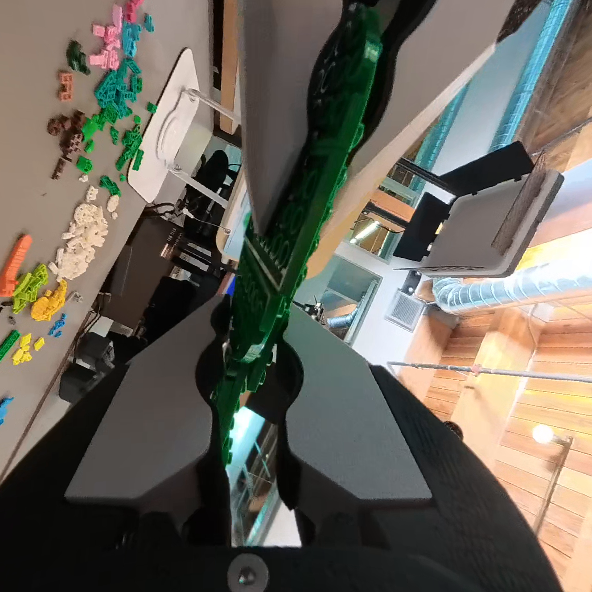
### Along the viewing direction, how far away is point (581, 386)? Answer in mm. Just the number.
2832

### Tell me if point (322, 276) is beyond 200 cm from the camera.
Yes.

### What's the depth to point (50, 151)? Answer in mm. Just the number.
355

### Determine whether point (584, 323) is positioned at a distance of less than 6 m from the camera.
Yes.

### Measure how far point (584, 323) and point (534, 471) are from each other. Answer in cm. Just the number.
121.7

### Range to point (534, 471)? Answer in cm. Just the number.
276.6

